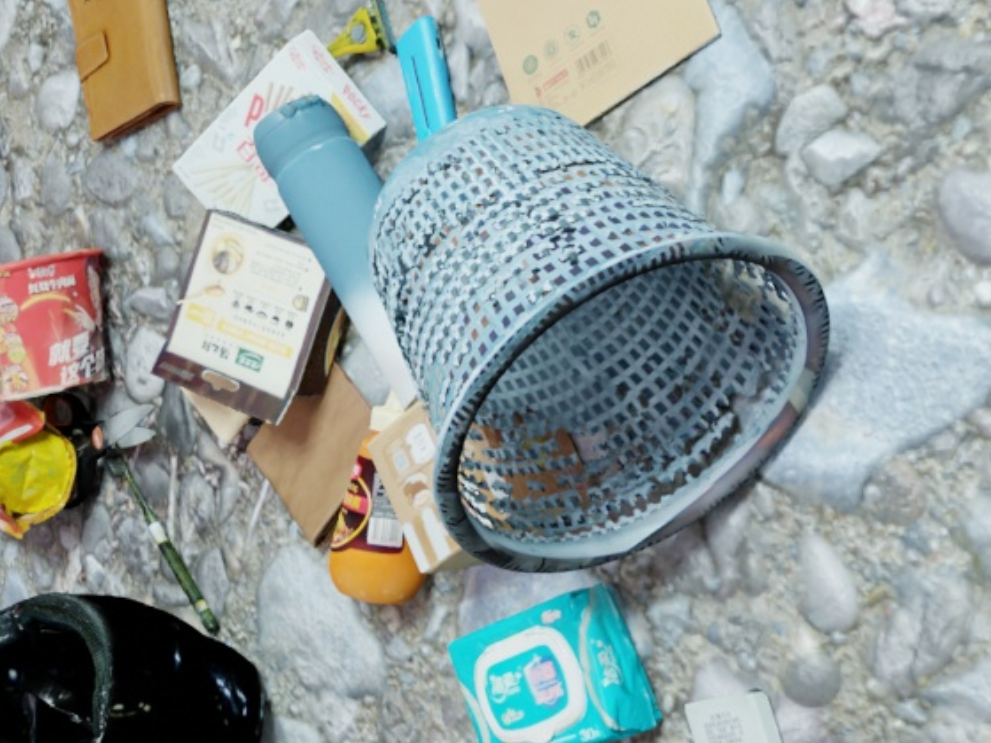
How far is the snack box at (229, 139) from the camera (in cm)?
114.6
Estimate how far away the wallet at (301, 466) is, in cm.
116.5
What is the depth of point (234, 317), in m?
1.115
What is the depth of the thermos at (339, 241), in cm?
106.0
